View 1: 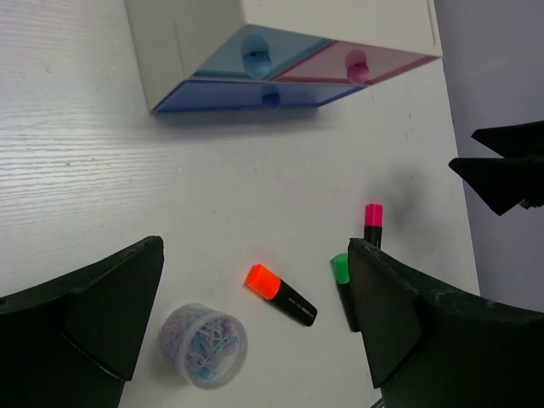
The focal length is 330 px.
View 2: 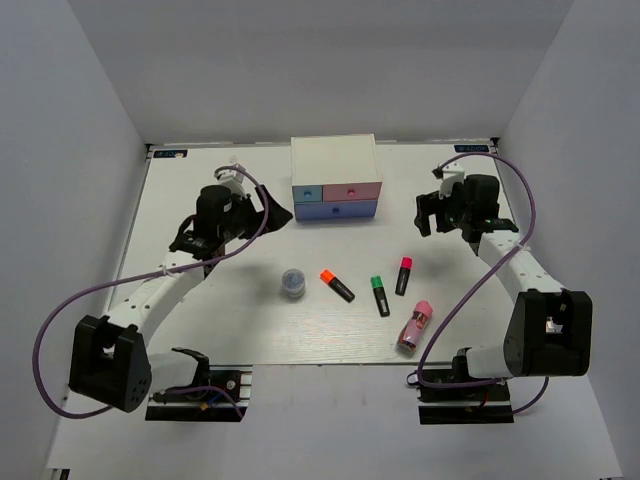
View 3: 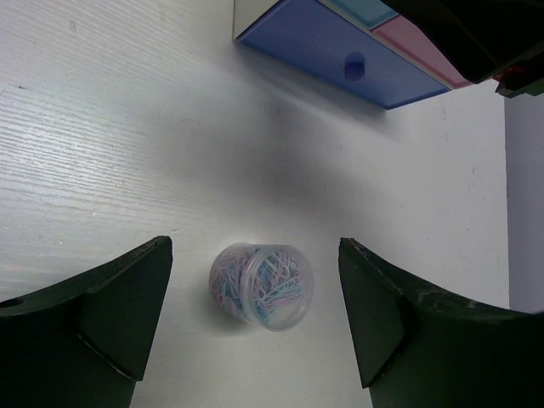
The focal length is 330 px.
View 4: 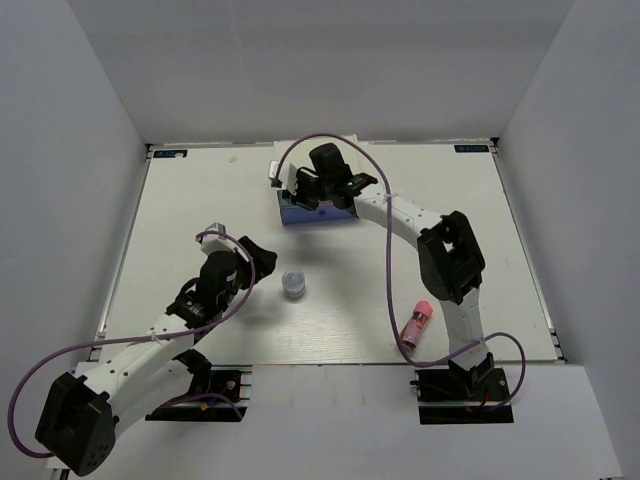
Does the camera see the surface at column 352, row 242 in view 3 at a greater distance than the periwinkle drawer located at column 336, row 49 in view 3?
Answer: no
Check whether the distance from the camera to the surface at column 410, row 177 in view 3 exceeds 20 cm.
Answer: yes
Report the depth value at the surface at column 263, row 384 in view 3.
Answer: 27.7 cm or so.
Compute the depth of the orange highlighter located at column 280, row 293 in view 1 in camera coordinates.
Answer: Its depth is about 35.9 cm.
